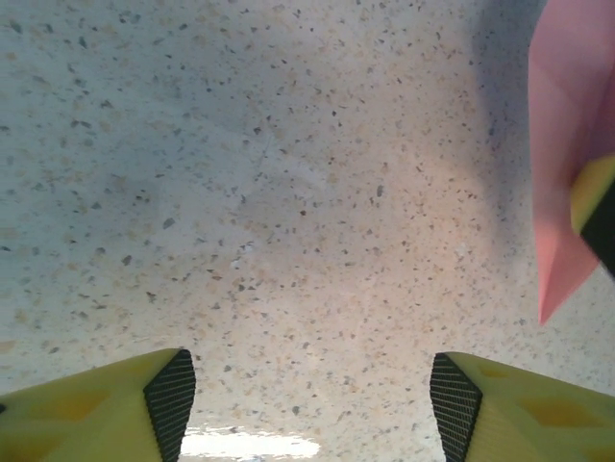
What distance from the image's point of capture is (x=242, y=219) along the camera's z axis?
0.483 feet

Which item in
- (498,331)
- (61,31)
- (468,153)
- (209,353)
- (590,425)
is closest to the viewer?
(590,425)

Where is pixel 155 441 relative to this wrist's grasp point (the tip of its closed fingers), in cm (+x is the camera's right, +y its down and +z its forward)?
(-3.4, 1.1, -1.4)

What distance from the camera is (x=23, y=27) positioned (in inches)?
4.43

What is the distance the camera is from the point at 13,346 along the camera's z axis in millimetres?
116

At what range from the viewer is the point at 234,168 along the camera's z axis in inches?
5.69

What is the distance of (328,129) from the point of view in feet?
0.53

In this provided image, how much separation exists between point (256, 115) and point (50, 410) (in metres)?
0.12

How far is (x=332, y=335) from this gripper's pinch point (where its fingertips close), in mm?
78

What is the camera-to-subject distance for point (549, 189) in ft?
0.58

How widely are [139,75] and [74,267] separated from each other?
0.224 ft

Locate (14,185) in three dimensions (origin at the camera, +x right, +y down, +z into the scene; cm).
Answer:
(-9.0, -1.4, 11.4)

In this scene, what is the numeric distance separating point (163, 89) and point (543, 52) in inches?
6.53

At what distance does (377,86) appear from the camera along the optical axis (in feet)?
0.57

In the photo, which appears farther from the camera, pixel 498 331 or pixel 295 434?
pixel 498 331

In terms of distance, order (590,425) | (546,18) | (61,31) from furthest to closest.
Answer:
(546,18) > (61,31) > (590,425)

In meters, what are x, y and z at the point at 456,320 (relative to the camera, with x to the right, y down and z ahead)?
(0.082, 0.049, 0.205)

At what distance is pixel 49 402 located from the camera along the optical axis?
6.8 cm

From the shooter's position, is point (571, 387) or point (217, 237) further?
point (217, 237)

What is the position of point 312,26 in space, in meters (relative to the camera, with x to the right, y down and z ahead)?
(0.002, -0.085, 0.156)

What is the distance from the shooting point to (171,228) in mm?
135

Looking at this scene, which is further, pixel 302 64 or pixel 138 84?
pixel 302 64

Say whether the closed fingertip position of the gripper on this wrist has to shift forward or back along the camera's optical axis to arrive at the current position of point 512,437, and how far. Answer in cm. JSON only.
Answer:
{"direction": "back", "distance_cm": 3.1}

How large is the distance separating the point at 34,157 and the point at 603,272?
347mm

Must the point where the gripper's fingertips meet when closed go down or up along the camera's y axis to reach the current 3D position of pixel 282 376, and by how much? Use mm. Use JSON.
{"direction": "down", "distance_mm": 28}

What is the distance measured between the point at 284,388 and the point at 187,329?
0.05 m

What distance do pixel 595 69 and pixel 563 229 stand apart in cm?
8.6
